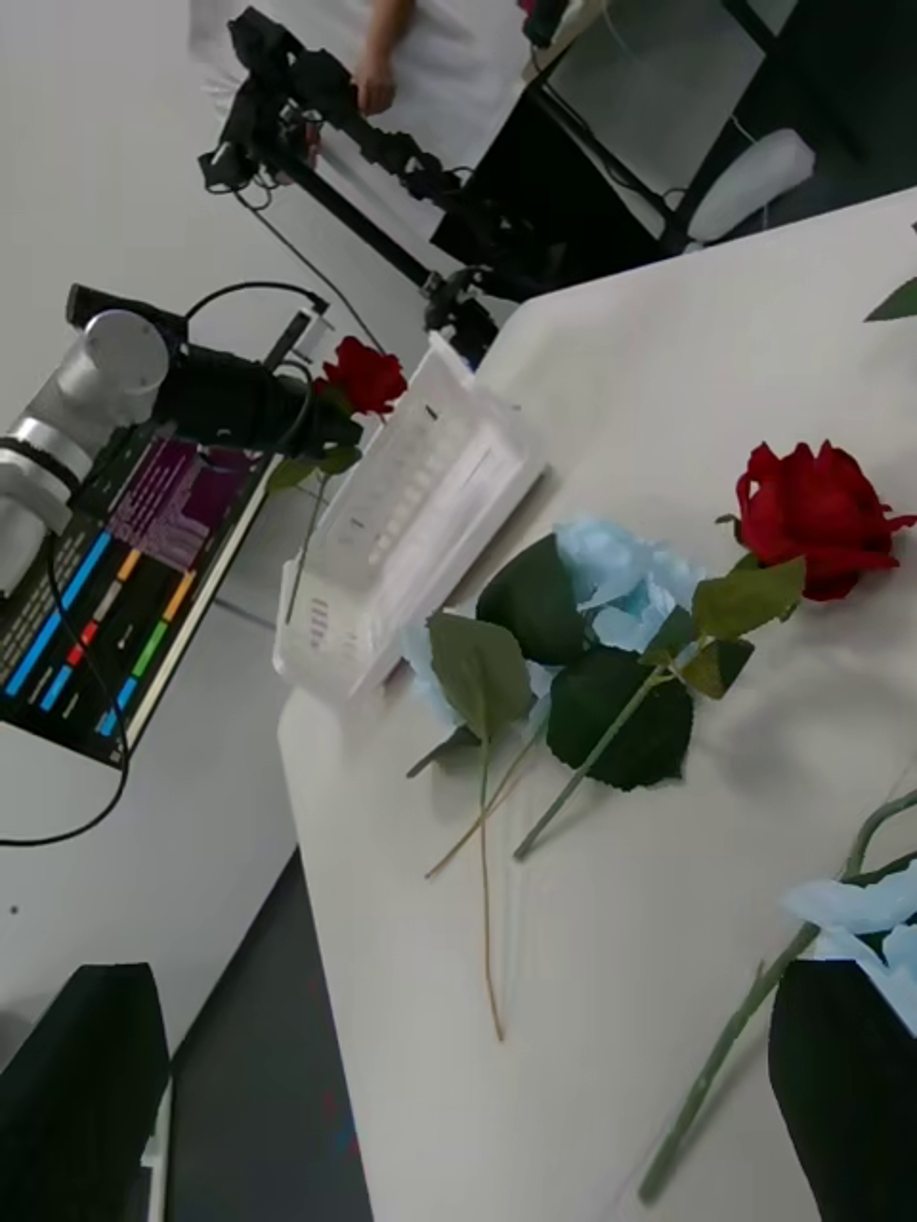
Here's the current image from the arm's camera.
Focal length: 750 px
Does the held red flower have a width larger than 20 centimetres? Return a boolean. False
Range to the held red flower? The held red flower has a depth from the camera of 74.4 centimetres.
